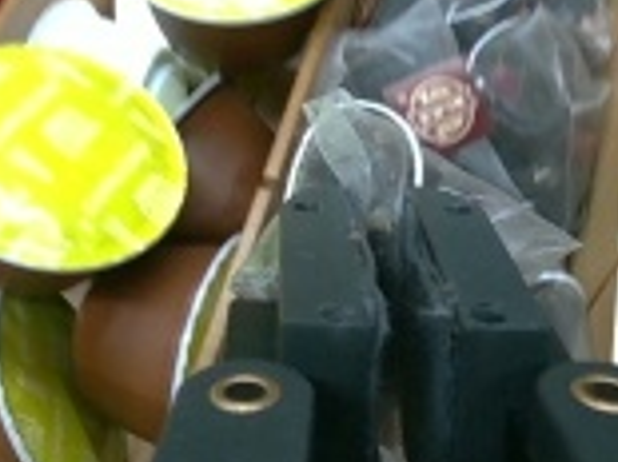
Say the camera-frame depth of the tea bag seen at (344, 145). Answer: approximately 5.2 in
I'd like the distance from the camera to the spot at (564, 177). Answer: approximately 7.6 in
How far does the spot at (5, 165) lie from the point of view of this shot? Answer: approximately 6.3 in
